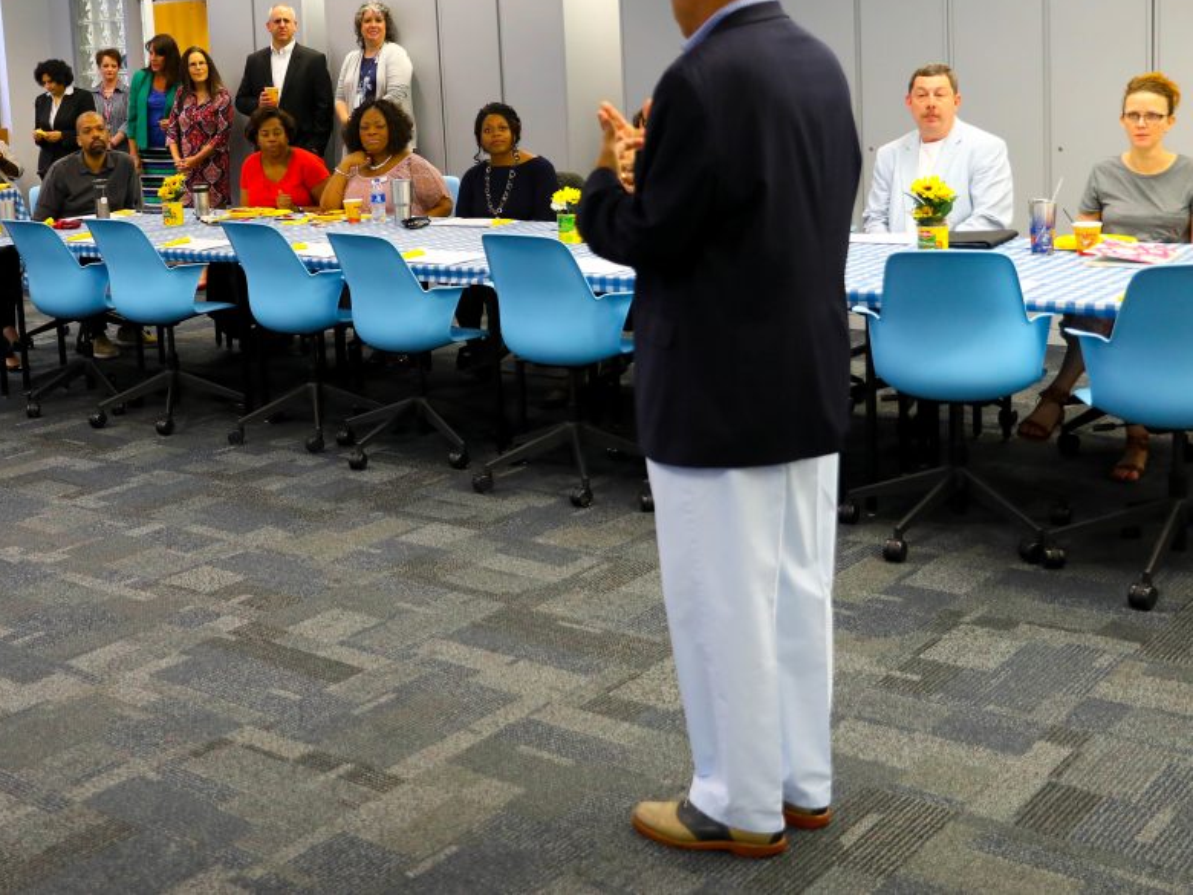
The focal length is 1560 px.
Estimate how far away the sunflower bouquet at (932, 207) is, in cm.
523.8
